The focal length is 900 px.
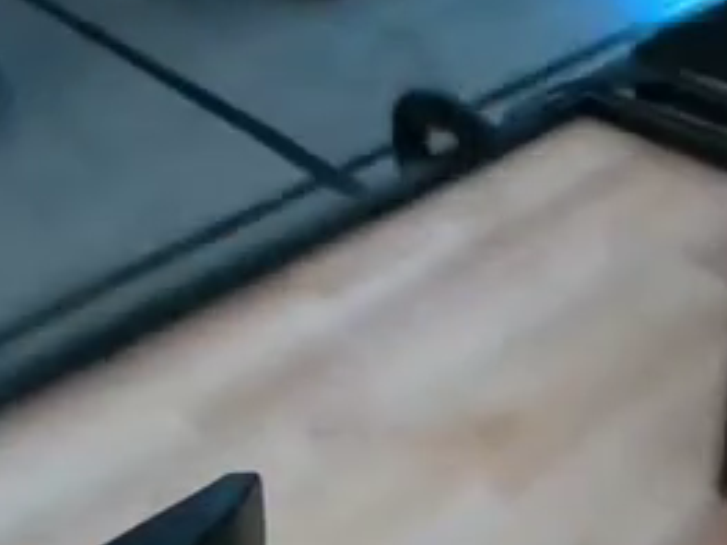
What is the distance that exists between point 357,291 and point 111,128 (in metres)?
2.490

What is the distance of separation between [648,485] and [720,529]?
0.135 feet

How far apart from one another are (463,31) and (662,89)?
2.559 metres

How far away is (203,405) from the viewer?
524 mm

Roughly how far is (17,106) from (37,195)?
68.0cm

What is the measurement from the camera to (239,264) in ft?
2.019

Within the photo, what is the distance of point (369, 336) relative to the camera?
555 millimetres

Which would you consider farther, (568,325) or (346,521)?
(568,325)

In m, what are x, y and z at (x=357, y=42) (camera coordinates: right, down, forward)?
(-0.012, -0.803, 3.254)

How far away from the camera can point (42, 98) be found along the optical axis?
10.472 feet

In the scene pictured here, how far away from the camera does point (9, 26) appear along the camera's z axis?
12.548 ft

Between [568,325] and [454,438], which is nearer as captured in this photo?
[454,438]

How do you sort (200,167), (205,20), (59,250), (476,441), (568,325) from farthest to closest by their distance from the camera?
1. (205,20)
2. (200,167)
3. (59,250)
4. (568,325)
5. (476,441)

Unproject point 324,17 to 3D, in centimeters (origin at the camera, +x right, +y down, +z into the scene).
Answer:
(-13.8, -95.4, 349.8)

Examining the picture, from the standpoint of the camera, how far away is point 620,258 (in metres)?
0.585

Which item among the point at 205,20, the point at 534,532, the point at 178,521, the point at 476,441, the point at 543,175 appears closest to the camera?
the point at 178,521

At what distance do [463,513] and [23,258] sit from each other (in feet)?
6.965

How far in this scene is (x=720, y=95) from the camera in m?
0.707

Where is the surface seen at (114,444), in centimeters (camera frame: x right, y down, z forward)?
(-13.9, 9.7, 50.8)

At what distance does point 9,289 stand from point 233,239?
55.0 cm

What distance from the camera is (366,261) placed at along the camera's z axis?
2.042 feet

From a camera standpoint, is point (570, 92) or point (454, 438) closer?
point (454, 438)

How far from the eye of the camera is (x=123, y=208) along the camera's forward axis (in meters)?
2.485
